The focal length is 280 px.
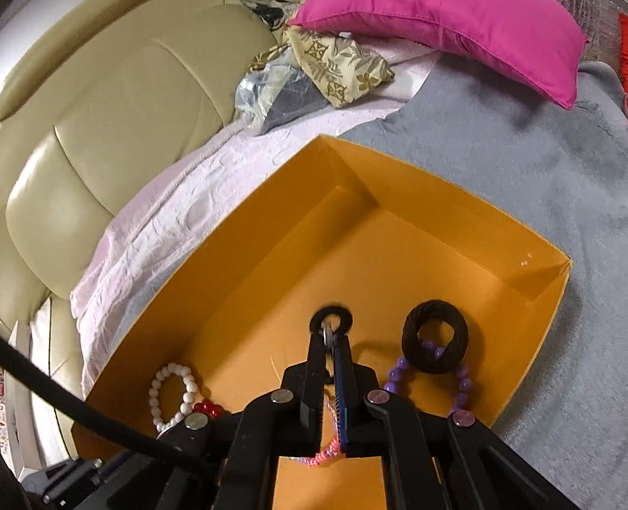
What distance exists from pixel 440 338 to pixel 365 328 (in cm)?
5.0

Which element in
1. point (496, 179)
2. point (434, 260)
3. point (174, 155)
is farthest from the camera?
point (174, 155)

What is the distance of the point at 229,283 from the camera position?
8.60 inches

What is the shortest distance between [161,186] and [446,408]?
44.6 cm

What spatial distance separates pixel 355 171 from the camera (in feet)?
0.69

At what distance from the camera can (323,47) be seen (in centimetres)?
34.2

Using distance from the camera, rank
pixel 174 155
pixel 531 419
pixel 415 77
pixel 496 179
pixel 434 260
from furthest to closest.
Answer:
pixel 174 155
pixel 415 77
pixel 496 179
pixel 434 260
pixel 531 419

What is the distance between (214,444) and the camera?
0.05 meters

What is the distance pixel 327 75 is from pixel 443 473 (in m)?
0.44

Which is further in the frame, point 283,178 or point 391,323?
point 283,178

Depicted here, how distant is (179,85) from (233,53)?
0.385 feet

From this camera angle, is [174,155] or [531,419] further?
[174,155]

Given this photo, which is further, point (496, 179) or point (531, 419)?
point (496, 179)

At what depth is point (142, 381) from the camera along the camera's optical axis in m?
0.19

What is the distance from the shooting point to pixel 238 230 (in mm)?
200

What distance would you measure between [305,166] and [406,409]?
0.19 m

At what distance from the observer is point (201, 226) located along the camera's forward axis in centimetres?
29.7

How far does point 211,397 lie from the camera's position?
181 millimetres

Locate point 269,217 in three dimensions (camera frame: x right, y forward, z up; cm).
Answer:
(-3.5, 21.5, 3.0)

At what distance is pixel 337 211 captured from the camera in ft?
0.77

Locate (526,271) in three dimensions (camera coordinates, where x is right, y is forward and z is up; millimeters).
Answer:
(132, 134, -8)

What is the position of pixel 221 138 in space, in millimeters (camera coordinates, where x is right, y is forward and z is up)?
(-154, 407, 193)
